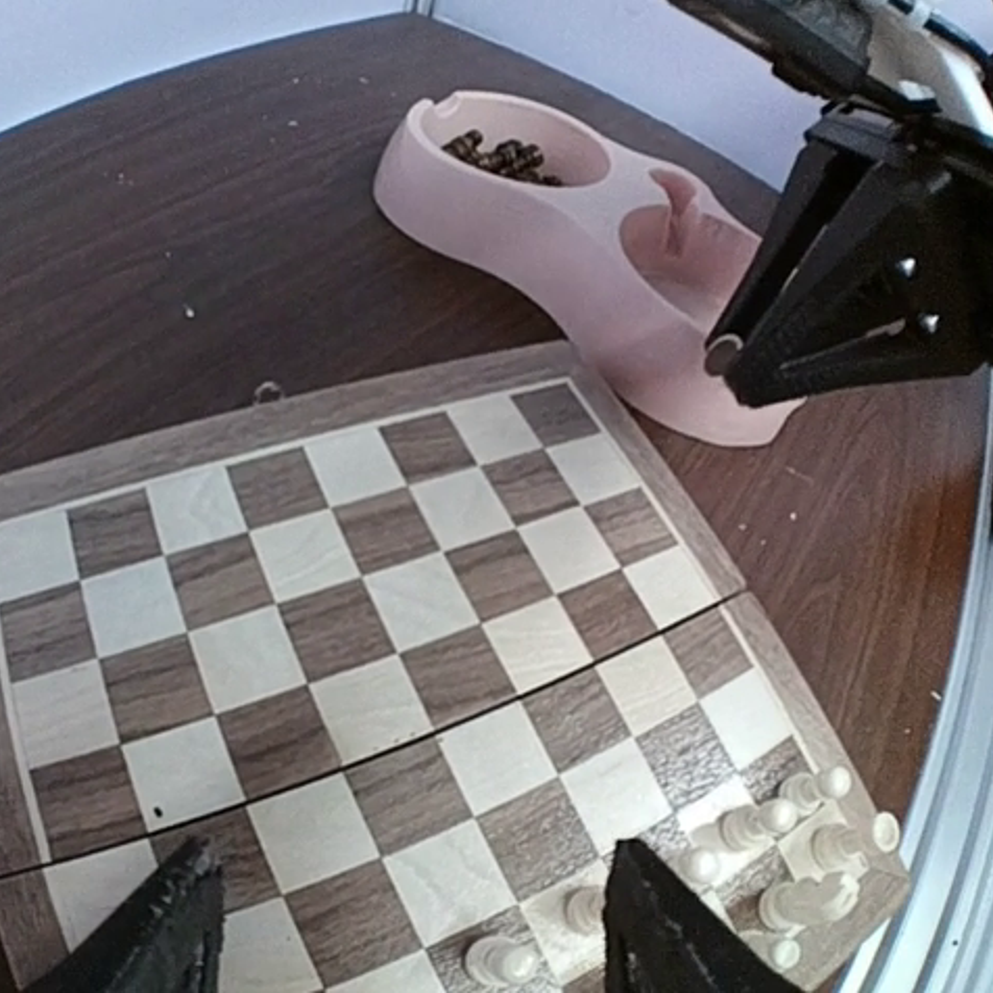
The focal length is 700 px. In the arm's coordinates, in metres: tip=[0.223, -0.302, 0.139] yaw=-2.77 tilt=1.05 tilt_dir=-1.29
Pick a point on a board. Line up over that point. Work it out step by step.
Board: at (234, 628)
Where the gripper would land: (359, 912)
Offset right in the picture ~ -0.044 m
Offset up in the picture ~ 0.086 m
Picture right, in the arm's axes = (cos(yaw), sin(yaw)) = (cos(-2.77), sin(-2.77)) = (-0.932, -0.363)
Picture up, in the arm's axes = (-sin(yaw), cos(yaw)) = (0.363, -0.932)
Move = offset right * picture right + offset up * picture up = -0.044 * (-0.932, -0.363) + 0.086 * (0.363, -0.932) = (0.072, -0.064) m
Goal = tip + move = (0.223, -0.302) + (0.072, -0.064) = (0.295, -0.366) m
Length of the move = sqrt(0.072**2 + (-0.064)**2) = 0.096 m
Already lined up (within 0.02 m)? 0.096 >= 0.02, so no
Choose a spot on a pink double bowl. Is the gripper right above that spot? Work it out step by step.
Pink double bowl: at (595, 230)
Where the gripper would land: (359, 912)
Offset right in the picture ~ 0.105 m
Offset up in the picture ~ 0.302 m
Picture right, in the arm's axes = (cos(yaw), sin(yaw)) = (cos(-2.77), sin(-2.77)) = (-0.932, -0.363)
Picture up, in the arm's axes = (-sin(yaw), cos(yaw)) = (0.363, -0.932)
Move = offset right * picture right + offset up * picture up = 0.105 * (-0.932, -0.363) + 0.302 * (0.363, -0.932) = (0.012, -0.320) m
Goal = tip + move = (0.223, -0.302) + (0.012, -0.320) = (0.235, -0.622) m
Length of the move = sqrt(0.012**2 + (-0.320)**2) = 0.320 m
Lined up (within 0.02 m)? 0.320 >= 0.02, so no
